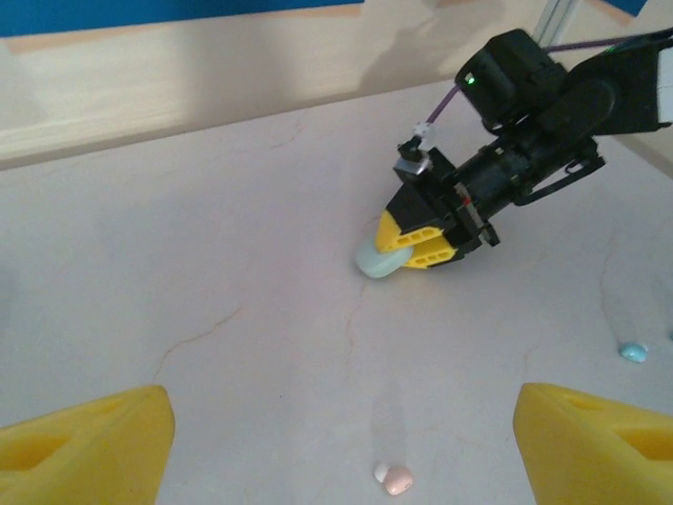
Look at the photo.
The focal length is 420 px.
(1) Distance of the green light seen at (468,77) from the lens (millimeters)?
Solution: 377 millimeters
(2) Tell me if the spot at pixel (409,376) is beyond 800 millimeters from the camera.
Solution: no
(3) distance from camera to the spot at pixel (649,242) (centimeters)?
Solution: 50.0 centimeters
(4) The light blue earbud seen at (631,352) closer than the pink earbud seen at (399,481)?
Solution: no
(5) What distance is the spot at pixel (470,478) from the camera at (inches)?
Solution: 12.3 inches
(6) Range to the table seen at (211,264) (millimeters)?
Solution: 411 millimeters
